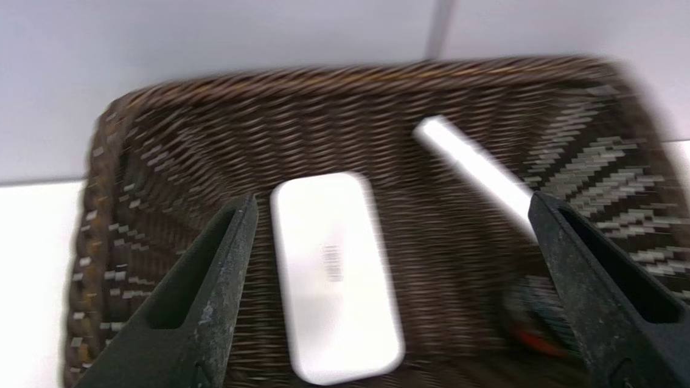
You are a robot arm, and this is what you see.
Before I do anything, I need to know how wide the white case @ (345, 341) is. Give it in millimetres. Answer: 72 mm.
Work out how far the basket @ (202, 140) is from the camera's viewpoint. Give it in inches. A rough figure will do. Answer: 9 in.
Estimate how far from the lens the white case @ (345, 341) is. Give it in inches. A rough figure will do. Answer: 10 in.
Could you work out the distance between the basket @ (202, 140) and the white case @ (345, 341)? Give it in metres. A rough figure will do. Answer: 0.15 m.
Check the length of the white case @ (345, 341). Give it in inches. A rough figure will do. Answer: 5 in.
